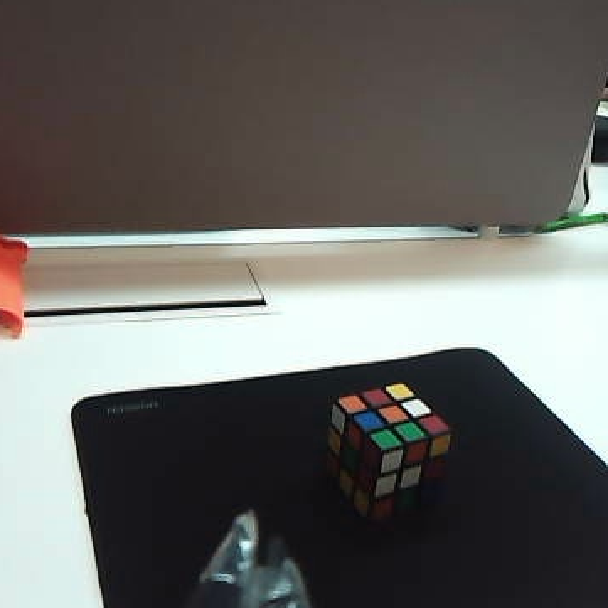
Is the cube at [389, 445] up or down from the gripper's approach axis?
down
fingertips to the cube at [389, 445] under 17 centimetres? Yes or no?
no
